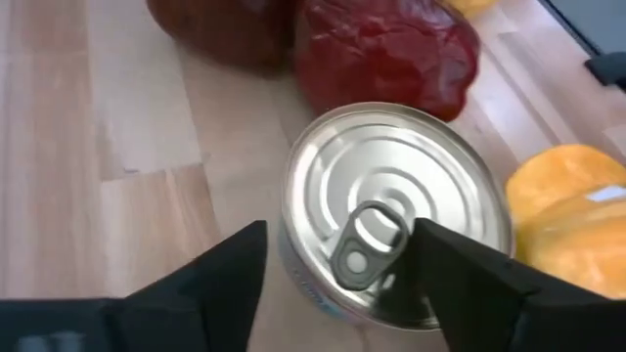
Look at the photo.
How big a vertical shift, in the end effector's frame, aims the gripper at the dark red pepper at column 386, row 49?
6.1 cm up
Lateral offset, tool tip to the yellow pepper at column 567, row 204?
8.8 cm to the right
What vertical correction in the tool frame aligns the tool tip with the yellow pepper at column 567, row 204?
0.4 cm up
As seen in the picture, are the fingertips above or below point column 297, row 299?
above
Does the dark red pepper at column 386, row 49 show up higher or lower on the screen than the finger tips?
higher
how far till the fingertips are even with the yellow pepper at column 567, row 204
1.5 cm
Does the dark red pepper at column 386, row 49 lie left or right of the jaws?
right
